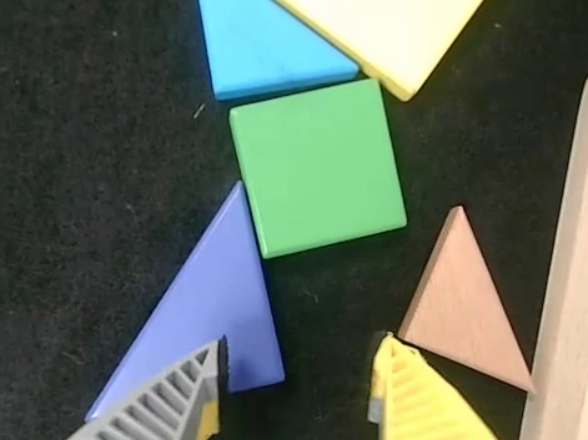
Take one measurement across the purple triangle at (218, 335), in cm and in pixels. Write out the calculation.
Physical span: about 3.4 cm
Endpoints: (161, 299), (284, 378)
Span in the image = sqrt((284 - 161)^2 + (378 - 299)^2) = 146 px
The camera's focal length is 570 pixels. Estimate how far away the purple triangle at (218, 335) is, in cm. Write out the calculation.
Distance = focal length * physical span / span in the image = 570 * 3.4 / 146 = 13.3 cm
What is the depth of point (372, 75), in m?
0.136
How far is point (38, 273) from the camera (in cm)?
13.9
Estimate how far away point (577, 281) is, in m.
0.138
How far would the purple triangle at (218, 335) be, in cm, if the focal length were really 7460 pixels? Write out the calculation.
Distance = focal length * physical span / span in the image = 7460 * 3.4 / 146 = 173.7 cm
